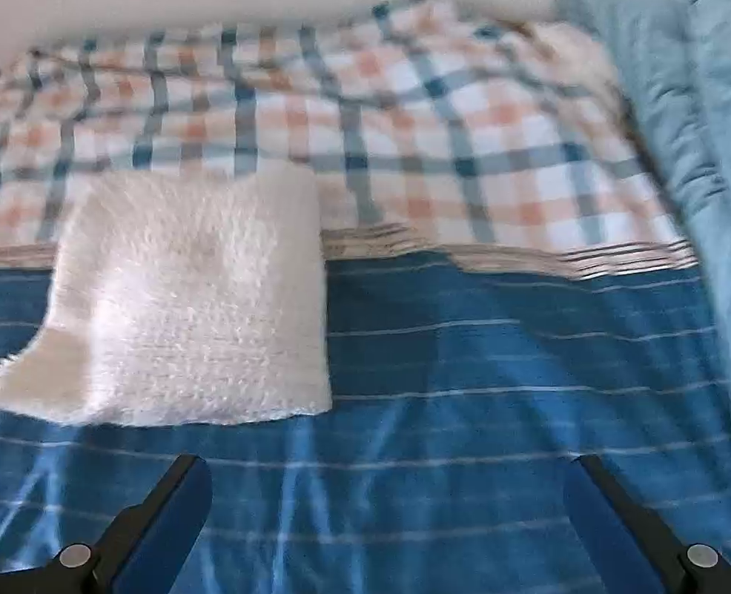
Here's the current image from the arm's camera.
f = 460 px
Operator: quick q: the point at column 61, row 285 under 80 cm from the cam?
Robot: yep
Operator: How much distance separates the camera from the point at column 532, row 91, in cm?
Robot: 68.8 cm
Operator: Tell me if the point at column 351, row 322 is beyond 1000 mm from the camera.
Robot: nope
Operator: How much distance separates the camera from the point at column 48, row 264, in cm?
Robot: 54.6 cm
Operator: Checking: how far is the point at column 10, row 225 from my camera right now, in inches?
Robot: 22.6 in
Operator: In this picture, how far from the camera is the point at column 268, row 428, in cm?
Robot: 48.1 cm
